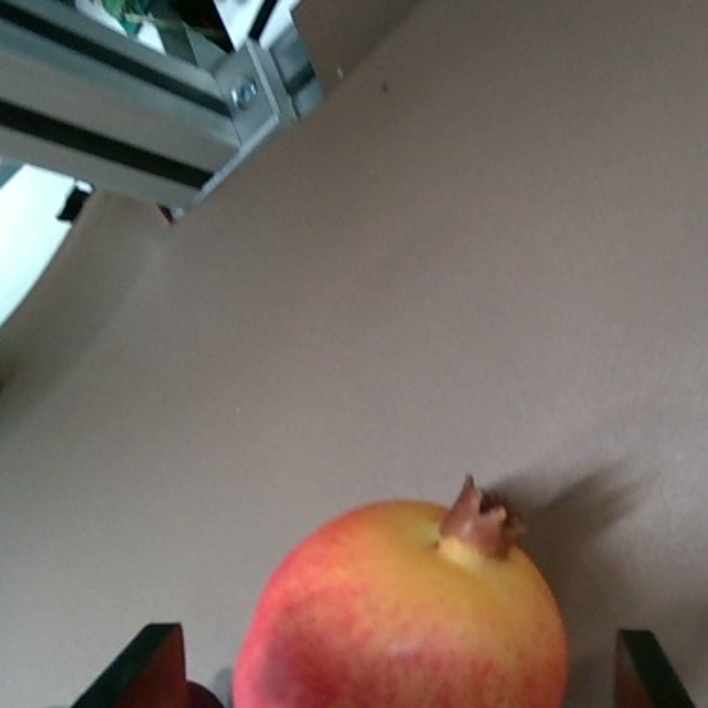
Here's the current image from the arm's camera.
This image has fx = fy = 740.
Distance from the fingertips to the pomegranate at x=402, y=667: 23 mm.
